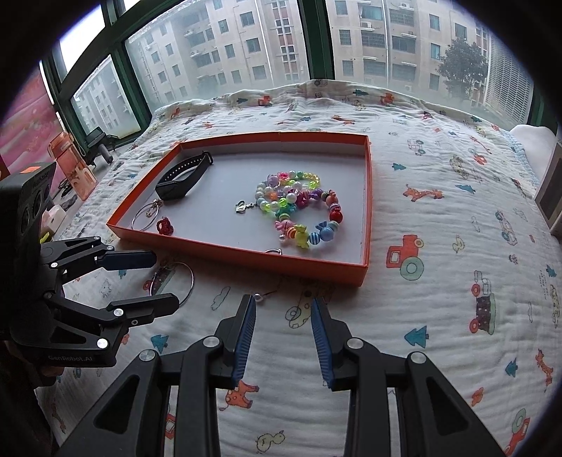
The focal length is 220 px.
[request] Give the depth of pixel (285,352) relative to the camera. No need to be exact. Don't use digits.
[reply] Thirteen centimetres.
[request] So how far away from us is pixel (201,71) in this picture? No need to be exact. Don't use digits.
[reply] Forty-three centimetres.
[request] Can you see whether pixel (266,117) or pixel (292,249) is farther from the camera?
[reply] Pixel (266,117).
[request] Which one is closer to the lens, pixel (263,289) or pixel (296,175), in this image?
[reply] Pixel (263,289).
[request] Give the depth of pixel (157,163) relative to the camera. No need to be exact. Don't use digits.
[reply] Twenty-eight centimetres.
